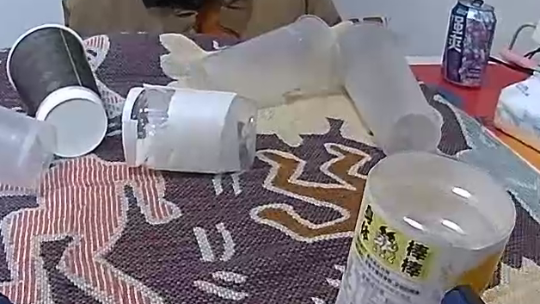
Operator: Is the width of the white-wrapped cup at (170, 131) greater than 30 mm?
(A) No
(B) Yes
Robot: (B)
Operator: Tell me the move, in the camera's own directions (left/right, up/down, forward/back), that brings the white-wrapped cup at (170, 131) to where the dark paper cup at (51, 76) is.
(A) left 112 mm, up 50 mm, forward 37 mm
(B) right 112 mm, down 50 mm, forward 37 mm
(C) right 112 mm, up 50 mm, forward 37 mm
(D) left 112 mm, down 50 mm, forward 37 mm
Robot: (A)
